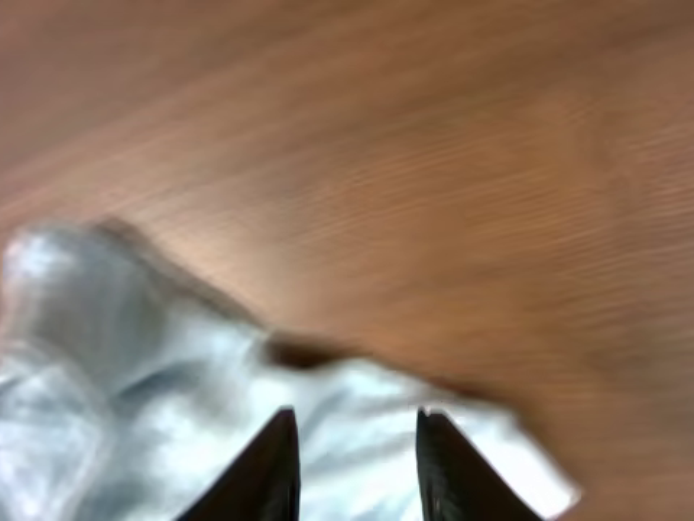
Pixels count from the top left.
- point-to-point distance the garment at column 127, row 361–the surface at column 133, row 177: 7.7 cm.
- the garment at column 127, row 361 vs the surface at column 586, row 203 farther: The garment at column 127, row 361.
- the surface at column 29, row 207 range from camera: 21.4 cm.
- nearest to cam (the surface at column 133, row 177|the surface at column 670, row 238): The surface at column 670, row 238.
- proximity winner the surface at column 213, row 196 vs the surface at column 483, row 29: The surface at column 483, row 29.
